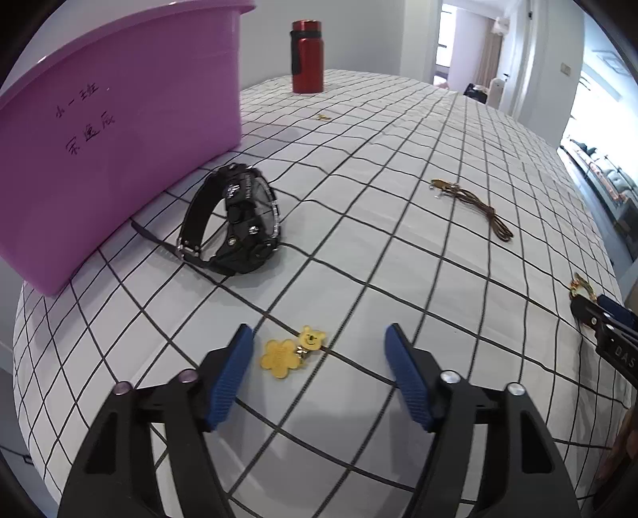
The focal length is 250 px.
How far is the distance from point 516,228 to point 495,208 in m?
0.031

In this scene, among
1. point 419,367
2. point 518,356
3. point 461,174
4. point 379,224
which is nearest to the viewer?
point 419,367

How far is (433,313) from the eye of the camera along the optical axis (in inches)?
5.19

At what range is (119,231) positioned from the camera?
0.179 meters

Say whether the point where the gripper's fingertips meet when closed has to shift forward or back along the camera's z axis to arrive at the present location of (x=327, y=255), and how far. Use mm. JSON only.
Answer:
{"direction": "forward", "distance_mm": 27}

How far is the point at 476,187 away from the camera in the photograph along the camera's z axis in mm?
217

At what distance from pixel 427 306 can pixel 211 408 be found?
0.406 feet

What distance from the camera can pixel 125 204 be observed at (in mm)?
171

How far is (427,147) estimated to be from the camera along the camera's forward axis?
0.268m

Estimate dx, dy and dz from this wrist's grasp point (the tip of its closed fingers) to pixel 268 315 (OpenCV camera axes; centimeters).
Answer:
(-2.7, -0.8, 0.1)

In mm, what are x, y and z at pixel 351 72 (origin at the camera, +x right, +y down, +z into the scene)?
(122, -730, 698)

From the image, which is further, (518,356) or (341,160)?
(341,160)

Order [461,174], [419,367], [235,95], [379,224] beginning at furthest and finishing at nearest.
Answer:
1. [461,174]
2. [235,95]
3. [379,224]
4. [419,367]

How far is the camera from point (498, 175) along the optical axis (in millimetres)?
242

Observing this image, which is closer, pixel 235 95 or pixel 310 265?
pixel 310 265

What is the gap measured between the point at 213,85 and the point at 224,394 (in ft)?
0.846

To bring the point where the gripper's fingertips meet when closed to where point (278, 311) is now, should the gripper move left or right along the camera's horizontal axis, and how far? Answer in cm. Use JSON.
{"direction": "left", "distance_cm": 2.2}

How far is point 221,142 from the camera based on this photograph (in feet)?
0.780

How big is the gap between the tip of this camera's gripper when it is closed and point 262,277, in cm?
4.8

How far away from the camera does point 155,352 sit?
0.114 metres

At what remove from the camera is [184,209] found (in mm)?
192

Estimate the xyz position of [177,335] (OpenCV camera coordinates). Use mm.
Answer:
(-83, 40, 122)

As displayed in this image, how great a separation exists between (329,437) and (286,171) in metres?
0.216

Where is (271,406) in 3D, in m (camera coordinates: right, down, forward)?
(-0.023, 0.067, 0.102)

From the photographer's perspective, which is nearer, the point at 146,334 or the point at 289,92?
the point at 146,334

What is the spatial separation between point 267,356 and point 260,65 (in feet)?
2.507

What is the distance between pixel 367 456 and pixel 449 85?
587.8 cm
